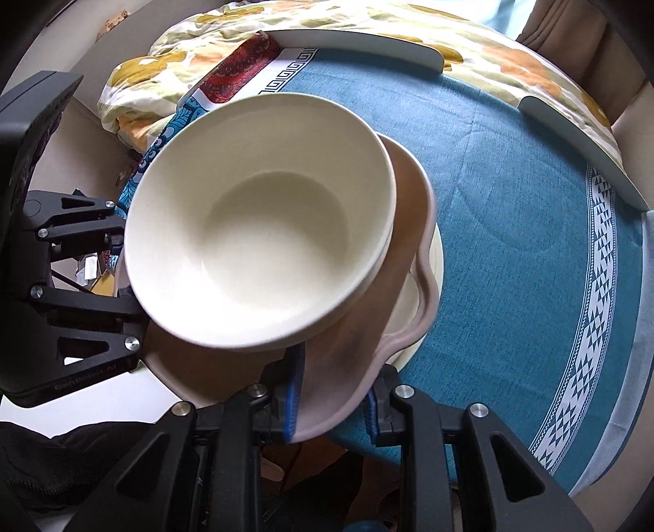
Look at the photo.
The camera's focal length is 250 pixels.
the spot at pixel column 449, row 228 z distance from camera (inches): 7
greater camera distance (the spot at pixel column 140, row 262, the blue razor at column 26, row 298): Not in the image.
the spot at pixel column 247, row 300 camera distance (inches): 4
